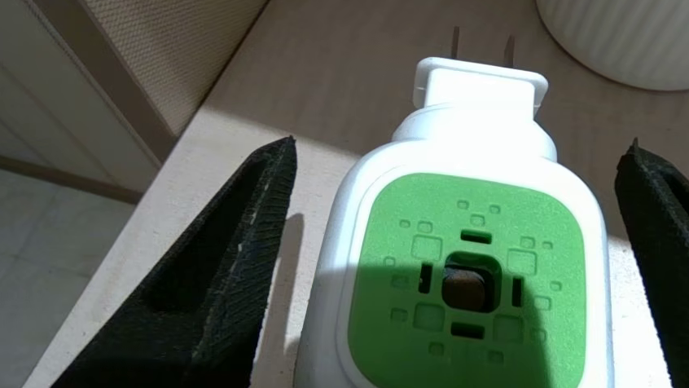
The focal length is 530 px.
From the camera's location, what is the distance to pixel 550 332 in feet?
0.25

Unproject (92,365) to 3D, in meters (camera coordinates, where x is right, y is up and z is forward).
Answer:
(-0.033, -0.023, 0.075)

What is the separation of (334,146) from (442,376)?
4.74 inches

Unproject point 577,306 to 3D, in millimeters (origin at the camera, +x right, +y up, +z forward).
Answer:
(35, -17, 78)

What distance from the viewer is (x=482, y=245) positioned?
0.08 meters

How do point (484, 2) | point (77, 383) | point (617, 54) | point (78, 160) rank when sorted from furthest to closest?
point (78, 160)
point (484, 2)
point (617, 54)
point (77, 383)

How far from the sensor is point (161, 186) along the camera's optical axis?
18.3 centimetres

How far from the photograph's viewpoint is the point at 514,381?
7.3cm

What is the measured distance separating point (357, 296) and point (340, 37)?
146 mm

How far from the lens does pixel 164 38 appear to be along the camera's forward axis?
16.6 centimetres

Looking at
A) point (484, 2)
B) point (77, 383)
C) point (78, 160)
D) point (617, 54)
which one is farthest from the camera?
point (78, 160)

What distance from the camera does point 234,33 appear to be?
0.20 metres

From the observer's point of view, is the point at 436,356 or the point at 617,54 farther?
the point at 617,54

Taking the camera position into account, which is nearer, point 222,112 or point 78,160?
point 222,112

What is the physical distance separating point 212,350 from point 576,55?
169 mm

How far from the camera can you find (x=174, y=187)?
183mm

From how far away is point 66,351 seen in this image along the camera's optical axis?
0.16m

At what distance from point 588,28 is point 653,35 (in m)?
0.02

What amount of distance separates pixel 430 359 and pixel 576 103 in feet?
0.48

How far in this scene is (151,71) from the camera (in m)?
0.17

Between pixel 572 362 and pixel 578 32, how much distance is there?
0.14 metres

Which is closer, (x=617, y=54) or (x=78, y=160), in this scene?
(x=617, y=54)

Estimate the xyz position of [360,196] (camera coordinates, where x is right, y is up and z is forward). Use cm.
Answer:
(0.3, 0.0, 9.1)
